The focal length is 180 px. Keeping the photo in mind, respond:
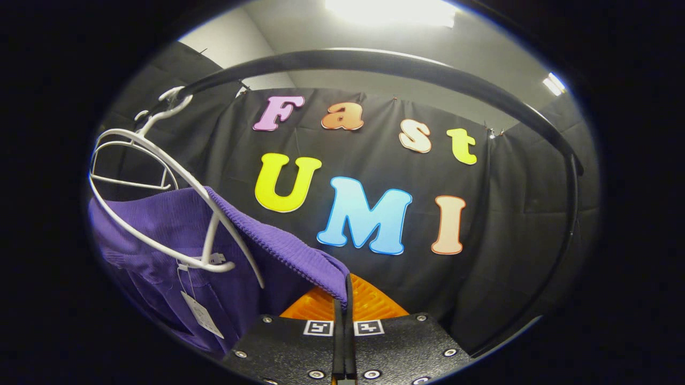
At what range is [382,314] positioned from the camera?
0.235ft

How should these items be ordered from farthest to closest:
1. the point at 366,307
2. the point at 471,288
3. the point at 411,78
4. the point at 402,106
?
the point at 411,78 → the point at 402,106 → the point at 471,288 → the point at 366,307

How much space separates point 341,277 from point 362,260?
59.3 centimetres

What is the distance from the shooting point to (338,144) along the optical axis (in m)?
0.827

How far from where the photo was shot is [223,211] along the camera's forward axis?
111 millimetres

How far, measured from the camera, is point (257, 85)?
4.654 feet

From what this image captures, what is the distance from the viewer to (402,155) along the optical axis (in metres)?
0.815

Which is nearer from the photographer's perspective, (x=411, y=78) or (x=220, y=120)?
(x=220, y=120)

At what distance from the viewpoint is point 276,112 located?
88.1cm

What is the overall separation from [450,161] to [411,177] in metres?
0.301

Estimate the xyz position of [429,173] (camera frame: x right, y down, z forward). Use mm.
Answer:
(439, -135, 798)

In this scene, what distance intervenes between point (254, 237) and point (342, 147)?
78.1 centimetres

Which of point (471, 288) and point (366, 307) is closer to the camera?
point (366, 307)

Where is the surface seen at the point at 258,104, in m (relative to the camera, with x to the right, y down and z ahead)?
(-0.578, -0.714, 0.904)

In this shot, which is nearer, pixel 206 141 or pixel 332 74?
pixel 206 141

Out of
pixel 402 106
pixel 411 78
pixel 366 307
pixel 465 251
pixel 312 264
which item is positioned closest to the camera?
pixel 366 307

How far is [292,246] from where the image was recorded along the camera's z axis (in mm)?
122

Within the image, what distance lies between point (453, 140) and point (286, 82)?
8.262ft

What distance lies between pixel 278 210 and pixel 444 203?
80.4 centimetres

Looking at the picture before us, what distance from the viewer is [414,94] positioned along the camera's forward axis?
79.78 inches

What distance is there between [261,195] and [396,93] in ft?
8.501

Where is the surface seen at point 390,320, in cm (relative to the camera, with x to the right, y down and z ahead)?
(2.3, 6.9, 6.2)

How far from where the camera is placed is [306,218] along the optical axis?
2.344 feet
